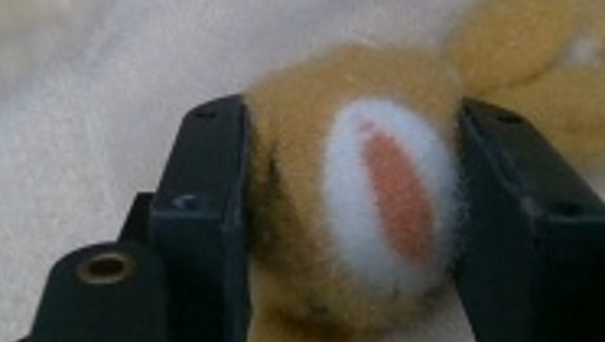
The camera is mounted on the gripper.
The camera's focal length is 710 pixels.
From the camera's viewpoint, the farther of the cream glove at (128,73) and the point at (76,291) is the cream glove at (128,73).
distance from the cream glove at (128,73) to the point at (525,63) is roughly 64 millimetres
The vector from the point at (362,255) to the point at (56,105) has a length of 61 millimetres.
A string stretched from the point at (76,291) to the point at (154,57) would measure 63 millimetres.
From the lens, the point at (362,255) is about 87 millimetres away.
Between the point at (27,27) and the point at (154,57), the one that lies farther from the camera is the point at (27,27).
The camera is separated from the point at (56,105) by 117 millimetres.
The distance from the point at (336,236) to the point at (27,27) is 162 millimetres.
